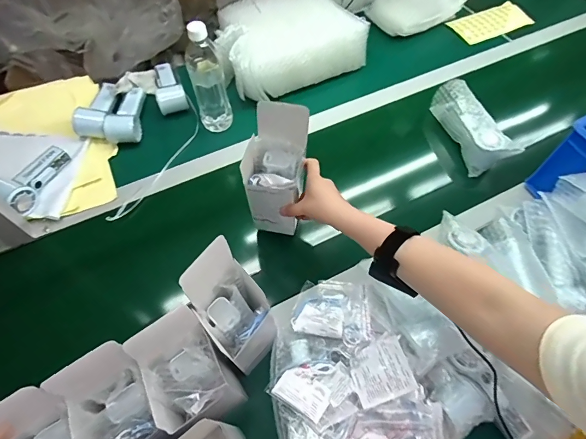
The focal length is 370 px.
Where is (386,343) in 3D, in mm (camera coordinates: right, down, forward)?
(125, 166, 498)

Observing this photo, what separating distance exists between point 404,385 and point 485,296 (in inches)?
7.01

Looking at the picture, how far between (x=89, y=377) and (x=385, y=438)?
346 mm

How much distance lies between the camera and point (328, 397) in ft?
1.545

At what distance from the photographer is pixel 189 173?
0.743 metres

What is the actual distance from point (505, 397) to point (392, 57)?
0.837 meters

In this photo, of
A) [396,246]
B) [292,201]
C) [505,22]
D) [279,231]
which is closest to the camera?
[396,246]

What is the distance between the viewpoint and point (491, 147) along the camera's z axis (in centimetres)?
70.0

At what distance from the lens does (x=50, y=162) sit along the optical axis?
2.306 feet

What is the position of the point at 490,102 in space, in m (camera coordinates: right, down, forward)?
(0.845, -0.503, 1.592)

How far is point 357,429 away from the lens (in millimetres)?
461

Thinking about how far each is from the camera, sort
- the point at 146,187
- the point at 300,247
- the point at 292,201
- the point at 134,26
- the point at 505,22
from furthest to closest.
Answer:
1. the point at 134,26
2. the point at 505,22
3. the point at 300,247
4. the point at 146,187
5. the point at 292,201

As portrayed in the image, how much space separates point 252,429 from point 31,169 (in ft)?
1.949

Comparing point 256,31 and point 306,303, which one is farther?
point 256,31

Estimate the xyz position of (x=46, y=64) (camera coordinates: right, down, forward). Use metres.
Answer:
(-0.989, -0.625, 1.492)

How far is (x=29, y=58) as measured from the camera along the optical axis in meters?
1.490

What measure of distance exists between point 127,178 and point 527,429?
771 millimetres

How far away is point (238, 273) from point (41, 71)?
60.57 inches

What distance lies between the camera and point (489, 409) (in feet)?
1.598

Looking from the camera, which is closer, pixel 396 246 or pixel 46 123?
pixel 396 246

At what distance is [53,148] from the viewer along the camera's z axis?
711 mm

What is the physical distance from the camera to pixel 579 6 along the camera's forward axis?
3.509 ft

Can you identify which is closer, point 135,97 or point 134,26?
point 135,97
